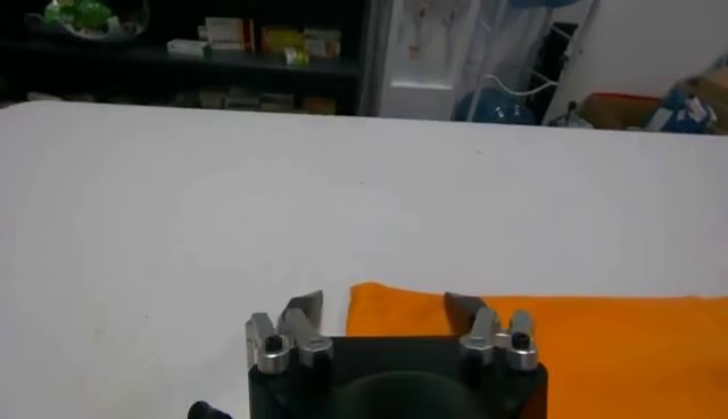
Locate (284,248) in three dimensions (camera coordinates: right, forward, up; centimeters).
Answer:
(-5.7, 25.7, -2.5)

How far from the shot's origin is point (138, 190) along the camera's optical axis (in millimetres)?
285

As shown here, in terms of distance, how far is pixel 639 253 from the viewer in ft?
0.954

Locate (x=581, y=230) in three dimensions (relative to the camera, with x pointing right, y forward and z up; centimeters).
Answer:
(17.6, 30.4, -1.4)

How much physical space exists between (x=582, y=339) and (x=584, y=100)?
2029 millimetres

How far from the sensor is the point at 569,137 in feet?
1.419

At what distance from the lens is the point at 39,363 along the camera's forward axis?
0.599 ft

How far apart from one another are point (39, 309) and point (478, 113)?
5.319ft

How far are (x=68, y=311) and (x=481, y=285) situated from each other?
24.6cm

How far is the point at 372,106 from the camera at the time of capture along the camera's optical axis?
5.008 ft

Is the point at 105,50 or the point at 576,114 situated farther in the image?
the point at 576,114

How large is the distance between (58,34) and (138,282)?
154.8cm

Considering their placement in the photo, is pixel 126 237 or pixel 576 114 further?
pixel 576 114

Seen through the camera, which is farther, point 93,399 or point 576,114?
point 576,114

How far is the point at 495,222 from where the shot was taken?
300 mm

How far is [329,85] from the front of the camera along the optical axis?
1.702 meters

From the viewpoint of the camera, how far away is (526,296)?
0.801ft

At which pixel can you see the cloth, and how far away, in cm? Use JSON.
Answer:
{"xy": [546, 331], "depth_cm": 22.4}
